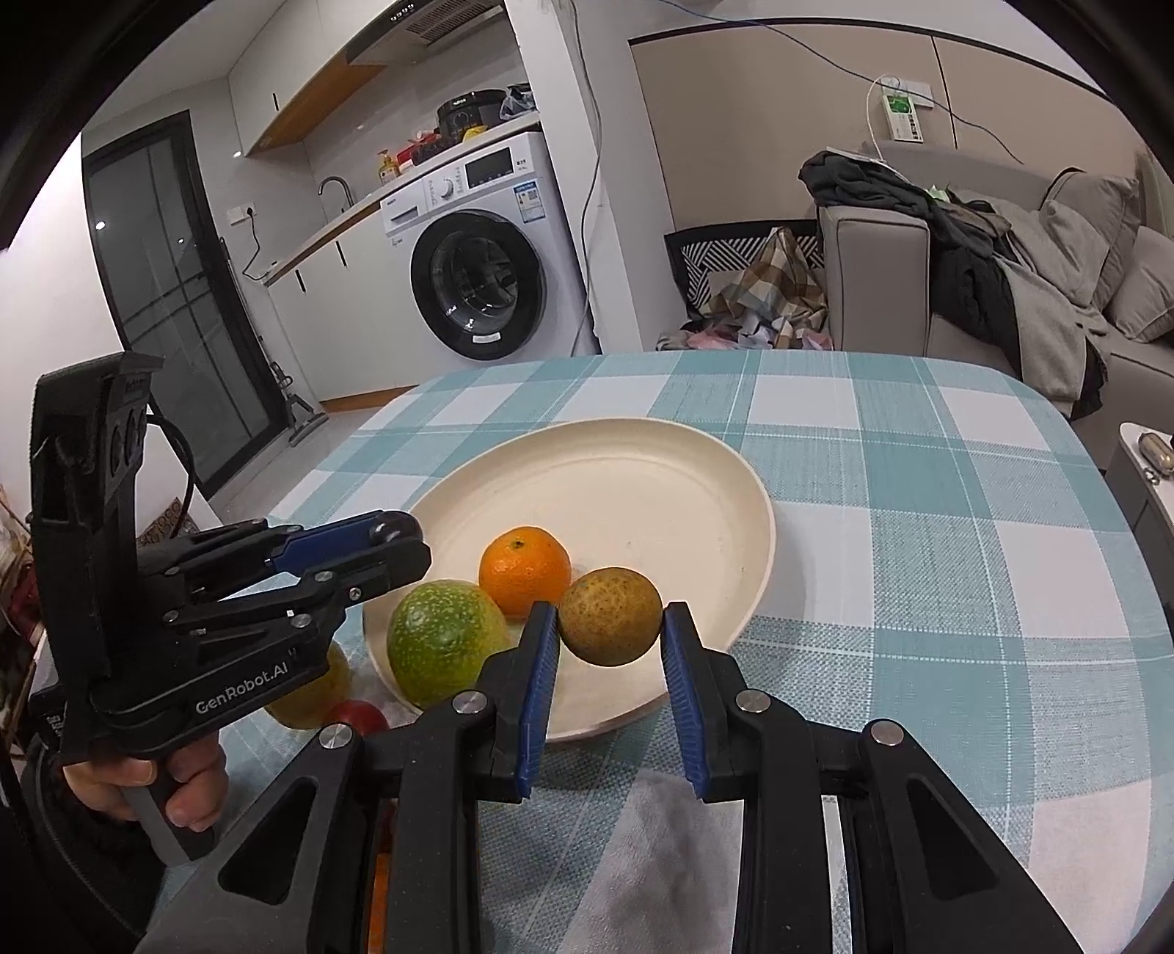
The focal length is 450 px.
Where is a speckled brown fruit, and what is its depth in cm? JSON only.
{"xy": [609, 614], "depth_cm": 11.2}
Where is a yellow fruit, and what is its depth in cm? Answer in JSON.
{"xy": [303, 707], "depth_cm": 14.9}
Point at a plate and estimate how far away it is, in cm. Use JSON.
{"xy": [658, 498], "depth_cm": 23.7}
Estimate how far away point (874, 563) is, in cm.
17.7
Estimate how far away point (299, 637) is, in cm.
10.5
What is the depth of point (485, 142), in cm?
88.7
